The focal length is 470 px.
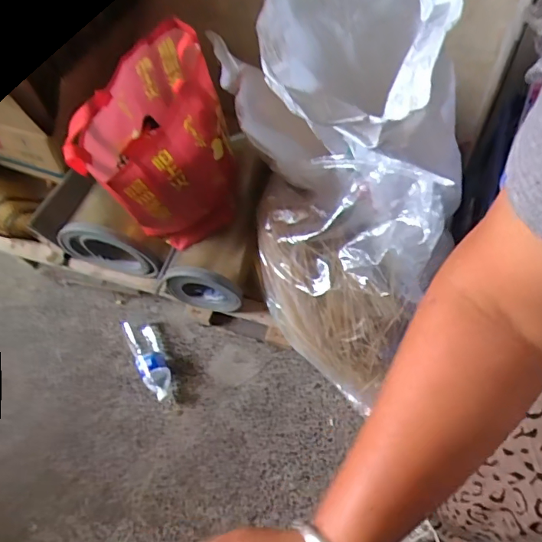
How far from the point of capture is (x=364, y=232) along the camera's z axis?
2.770 feet

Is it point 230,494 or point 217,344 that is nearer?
point 230,494

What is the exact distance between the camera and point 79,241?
1150 mm

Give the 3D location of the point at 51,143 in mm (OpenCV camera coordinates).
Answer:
(-582, -338, 1244)

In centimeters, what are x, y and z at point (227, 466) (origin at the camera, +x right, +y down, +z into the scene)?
(-9.6, 43.4, 103.9)

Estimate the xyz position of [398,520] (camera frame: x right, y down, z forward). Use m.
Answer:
(0.076, 0.150, 0.281)

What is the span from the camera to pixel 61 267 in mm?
1254

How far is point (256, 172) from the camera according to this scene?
104.8cm

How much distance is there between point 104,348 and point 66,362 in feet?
0.324

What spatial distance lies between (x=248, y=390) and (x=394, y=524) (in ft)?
2.838

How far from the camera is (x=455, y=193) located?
0.853m

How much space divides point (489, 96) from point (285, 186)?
1.935ft

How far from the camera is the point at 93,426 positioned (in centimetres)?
111.4

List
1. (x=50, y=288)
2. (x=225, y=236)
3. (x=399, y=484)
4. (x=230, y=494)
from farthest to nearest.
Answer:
1. (x=50, y=288)
2. (x=225, y=236)
3. (x=230, y=494)
4. (x=399, y=484)

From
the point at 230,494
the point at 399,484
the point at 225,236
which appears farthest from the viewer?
the point at 225,236

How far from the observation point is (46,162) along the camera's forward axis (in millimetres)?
1299

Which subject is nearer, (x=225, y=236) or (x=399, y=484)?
(x=399, y=484)

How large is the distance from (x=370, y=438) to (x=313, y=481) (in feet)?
2.626

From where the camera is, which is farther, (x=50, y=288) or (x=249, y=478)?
(x=50, y=288)

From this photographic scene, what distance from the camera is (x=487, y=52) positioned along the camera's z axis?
3.484 feet

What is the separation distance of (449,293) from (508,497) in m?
0.296

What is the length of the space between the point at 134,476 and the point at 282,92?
867 mm

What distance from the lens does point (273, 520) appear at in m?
0.978
